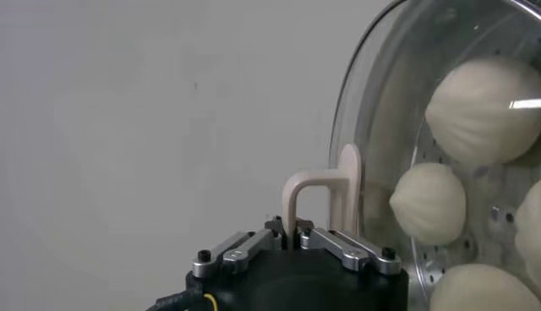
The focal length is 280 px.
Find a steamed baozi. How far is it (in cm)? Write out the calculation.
Location: (427, 202)
Edges: (427, 163), (427, 243)
Span in pixels = 243 − 163 = 80 px
Actual span ≈ 7.4 cm
Distance = focal length × actual span ÷ span in pixels = 280 × 7.4 ÷ 80 = 25.9 cm
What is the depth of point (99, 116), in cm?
49.0
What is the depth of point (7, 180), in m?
0.50
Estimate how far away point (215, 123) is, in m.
0.49
